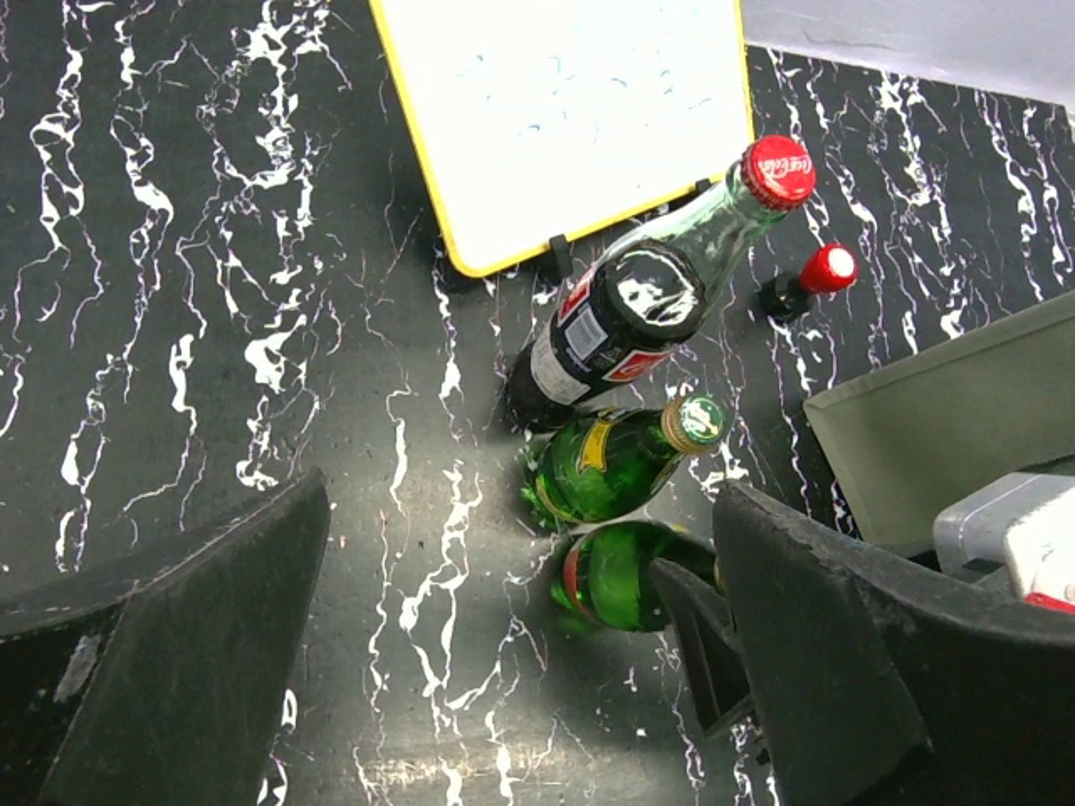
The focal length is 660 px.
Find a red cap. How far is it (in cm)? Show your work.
Position in the image: (778, 167)
Endpoints: (751, 145), (805, 198)
Size in pixels = sqrt((805 - 751)^2 + (198 - 145)^2) = 76 px
Actual size: about 2.6 cm
Distance from the camera = focal length * actual size / size in pixels = 660 * 2.6 / 76 = 22.6 cm
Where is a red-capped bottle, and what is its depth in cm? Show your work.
Position in the image: (785, 298)
Endpoints: (765, 311), (853, 255)
Size in pixels = sqrt((853 - 765)^2 + (311 - 255)^2) = 104 px
Actual size: about 8.1 cm
Distance from the camera = focal length * actual size / size in pixels = 660 * 8.1 / 104 = 51.4 cm
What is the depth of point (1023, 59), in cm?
69.1
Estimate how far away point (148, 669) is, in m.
0.082
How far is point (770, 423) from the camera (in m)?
0.533
